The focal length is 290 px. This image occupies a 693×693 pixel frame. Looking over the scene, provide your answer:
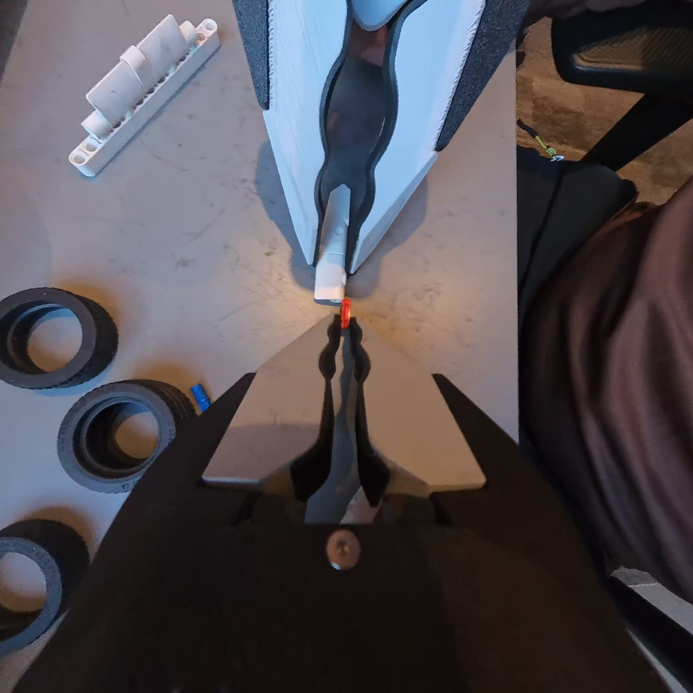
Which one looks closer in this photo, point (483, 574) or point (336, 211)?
point (483, 574)

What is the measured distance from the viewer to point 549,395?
0.809 feet

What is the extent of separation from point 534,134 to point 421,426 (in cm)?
56.3

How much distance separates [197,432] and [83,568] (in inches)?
4.36

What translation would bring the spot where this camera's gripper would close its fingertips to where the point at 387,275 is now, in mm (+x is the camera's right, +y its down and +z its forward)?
(23, -25, 10)

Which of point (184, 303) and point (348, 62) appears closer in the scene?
point (184, 303)

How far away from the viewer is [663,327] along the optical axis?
18.4cm

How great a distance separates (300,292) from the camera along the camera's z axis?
0.502 ft

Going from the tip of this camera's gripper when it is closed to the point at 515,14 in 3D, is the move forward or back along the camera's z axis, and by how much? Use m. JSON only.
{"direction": "back", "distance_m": 0.060}

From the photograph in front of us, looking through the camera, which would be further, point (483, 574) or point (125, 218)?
point (125, 218)

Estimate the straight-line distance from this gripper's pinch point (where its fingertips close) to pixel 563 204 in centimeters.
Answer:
27.0

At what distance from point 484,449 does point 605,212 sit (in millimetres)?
334

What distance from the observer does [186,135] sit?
151 millimetres

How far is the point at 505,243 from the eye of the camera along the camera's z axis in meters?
0.176

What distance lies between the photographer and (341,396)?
15.1 centimetres

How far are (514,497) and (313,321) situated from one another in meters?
0.115

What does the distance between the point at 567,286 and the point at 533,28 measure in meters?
1.433

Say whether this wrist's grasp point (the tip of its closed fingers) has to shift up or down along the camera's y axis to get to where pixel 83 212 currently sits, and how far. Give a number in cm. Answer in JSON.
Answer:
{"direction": "up", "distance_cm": 4.9}

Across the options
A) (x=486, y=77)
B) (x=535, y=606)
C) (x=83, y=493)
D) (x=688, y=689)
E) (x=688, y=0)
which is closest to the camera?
(x=535, y=606)

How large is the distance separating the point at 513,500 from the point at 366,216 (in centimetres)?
11.6

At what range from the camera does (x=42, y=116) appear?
0.459 feet

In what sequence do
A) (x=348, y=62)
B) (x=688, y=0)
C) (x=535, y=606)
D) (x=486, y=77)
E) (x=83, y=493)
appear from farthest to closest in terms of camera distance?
(x=688, y=0), (x=348, y=62), (x=83, y=493), (x=486, y=77), (x=535, y=606)

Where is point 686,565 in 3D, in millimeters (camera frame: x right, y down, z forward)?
(217, 140, 186)

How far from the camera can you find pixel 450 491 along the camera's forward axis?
0.063m

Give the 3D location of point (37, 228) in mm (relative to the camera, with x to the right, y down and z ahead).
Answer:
(-143, -55, 135)

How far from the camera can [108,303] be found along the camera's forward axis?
0.137m

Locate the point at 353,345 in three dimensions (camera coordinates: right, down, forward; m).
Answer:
(0.003, 0.000, 0.127)
